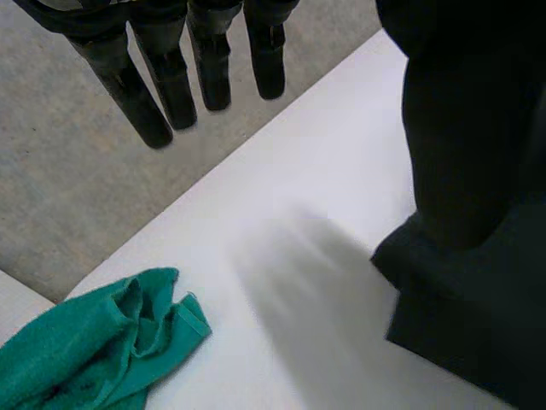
**Question:** I'd like the distance from the camera to the green cloth located at column 93, row 341. Answer in mm.
**Answer:** 261 millimetres.

**Question:** In this image, which is closer: the spot at column 265, row 178 or the spot at column 161, row 343?
**Answer:** The spot at column 161, row 343.

**Question:** The spot at column 412, row 361 is how far from the camera, in mm?
**Answer:** 174 millimetres.

**Question:** depth from camera for the spot at column 101, row 211
Answer in mm.
**Answer:** 561 millimetres.

